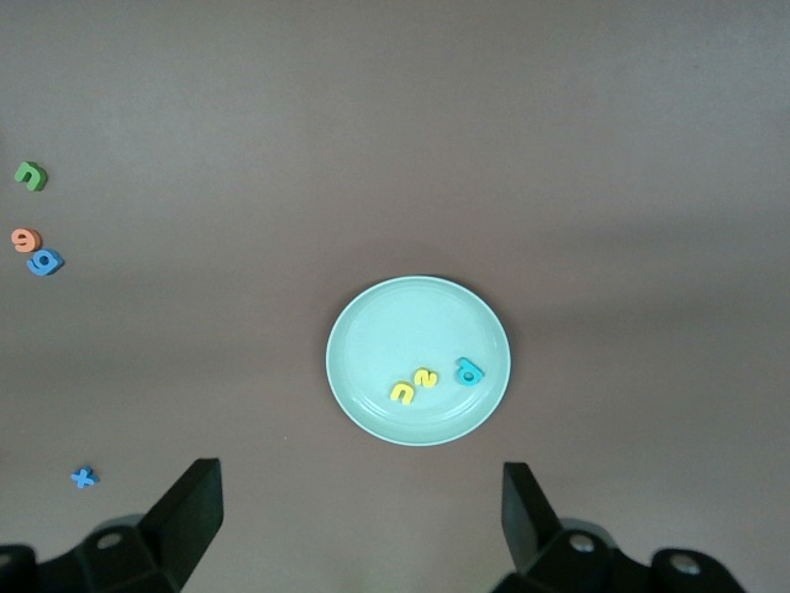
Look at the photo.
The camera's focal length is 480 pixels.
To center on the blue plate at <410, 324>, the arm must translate right.
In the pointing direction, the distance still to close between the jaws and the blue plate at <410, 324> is 14.2 in.
